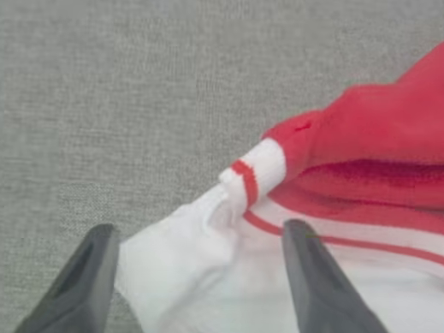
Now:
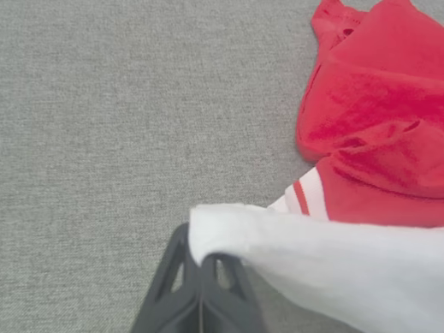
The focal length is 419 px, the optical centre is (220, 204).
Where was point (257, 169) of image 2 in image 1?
hidden
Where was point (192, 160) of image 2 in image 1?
hidden
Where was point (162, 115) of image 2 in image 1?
[322, 44]
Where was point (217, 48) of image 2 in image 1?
out of view
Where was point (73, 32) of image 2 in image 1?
out of view
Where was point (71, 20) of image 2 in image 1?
out of view
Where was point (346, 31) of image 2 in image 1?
out of view
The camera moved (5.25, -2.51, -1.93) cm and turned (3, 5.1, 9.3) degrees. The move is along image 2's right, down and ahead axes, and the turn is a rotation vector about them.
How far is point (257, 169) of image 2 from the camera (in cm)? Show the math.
In image 1: hidden, so can't triangulate
Estimated depth: about 22.6 cm
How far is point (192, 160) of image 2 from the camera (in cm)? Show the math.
In image 1: hidden, so can't triangulate
Estimated depth: about 22.4 cm
